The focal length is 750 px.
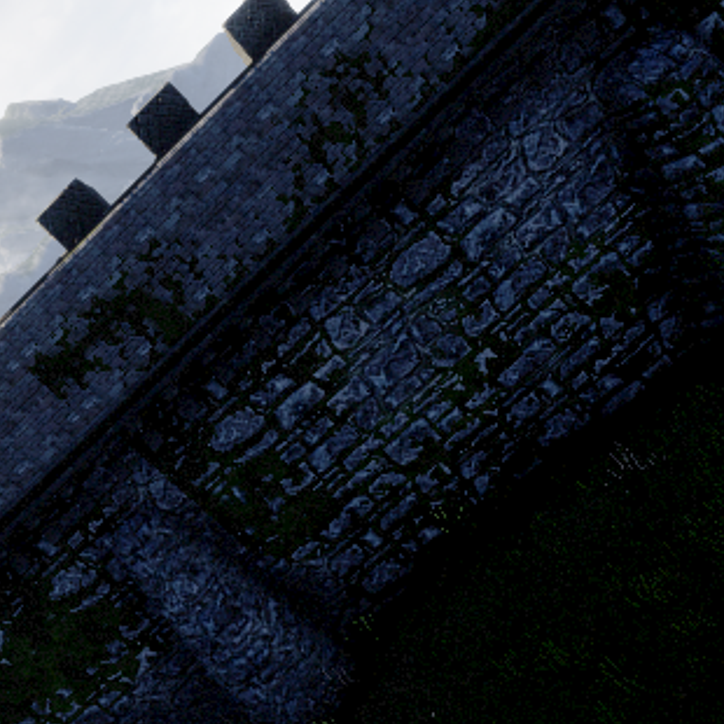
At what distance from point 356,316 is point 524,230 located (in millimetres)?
3661

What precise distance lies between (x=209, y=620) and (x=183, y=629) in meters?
0.71

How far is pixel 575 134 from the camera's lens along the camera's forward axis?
1511 centimetres

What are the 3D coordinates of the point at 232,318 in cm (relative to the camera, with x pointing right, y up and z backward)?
(-251, 81, -1400)

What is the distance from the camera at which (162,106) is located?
16.5 meters

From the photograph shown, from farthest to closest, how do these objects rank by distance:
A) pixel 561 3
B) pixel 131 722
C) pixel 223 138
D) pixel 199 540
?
pixel 131 722 → pixel 199 540 → pixel 561 3 → pixel 223 138

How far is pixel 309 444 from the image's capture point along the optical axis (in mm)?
15632

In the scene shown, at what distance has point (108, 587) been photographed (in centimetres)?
1545

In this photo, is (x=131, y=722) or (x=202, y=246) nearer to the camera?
(x=202, y=246)

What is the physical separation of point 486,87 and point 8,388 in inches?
406

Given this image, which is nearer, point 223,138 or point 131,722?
point 223,138

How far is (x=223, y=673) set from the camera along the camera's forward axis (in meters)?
15.2

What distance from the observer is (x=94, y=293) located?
13148mm

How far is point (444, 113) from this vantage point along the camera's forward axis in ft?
45.7

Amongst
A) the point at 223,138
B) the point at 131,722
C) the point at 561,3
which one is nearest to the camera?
the point at 223,138

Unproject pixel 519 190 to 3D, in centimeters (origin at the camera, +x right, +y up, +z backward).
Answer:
(290, 326, -1515)

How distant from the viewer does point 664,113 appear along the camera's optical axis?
1457 centimetres

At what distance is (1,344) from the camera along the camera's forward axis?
511 inches

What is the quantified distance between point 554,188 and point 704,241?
300 cm

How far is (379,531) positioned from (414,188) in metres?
7.36

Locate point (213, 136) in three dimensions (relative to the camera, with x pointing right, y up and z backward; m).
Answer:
(-2.63, 3.91, -12.93)

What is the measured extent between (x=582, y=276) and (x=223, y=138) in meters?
7.74
